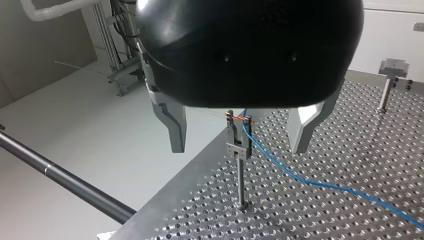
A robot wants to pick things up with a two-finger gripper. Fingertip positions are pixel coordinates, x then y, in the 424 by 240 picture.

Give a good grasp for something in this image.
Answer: [[216, 141], [264, 130]]

